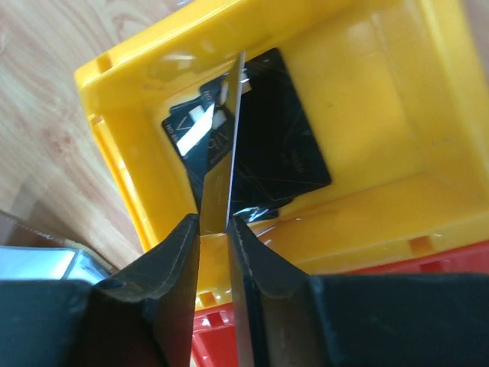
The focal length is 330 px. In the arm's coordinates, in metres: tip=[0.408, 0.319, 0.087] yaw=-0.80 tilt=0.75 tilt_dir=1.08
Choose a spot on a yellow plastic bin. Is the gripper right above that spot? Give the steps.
Yellow plastic bin: pixel (384, 100)
Where the gripper would land: (235, 193)
Error right in the picture ≈ 0.083 m
Error up in the picture ≈ 0.055 m
Picture right, in the arm's axes = (cos(yaw), sin(yaw)) = (cos(-0.80), sin(-0.80)) = (0.697, -0.717)
Picture up, in the arm's axes = (-sin(yaw), cos(yaw)) = (0.717, 0.697)
Move = error right × picture right + error up × picture up = 0.083 × (0.697, -0.717) + 0.055 × (0.717, 0.697) = (0.097, -0.021) m
Target = tip + move = (0.408, 0.319) + (0.097, -0.021) = (0.505, 0.298) m
Distance to move = √(0.097² + (-0.021)²) = 0.099 m
Lined up (within 0.02 m)? 0.099 ≥ 0.02, so no
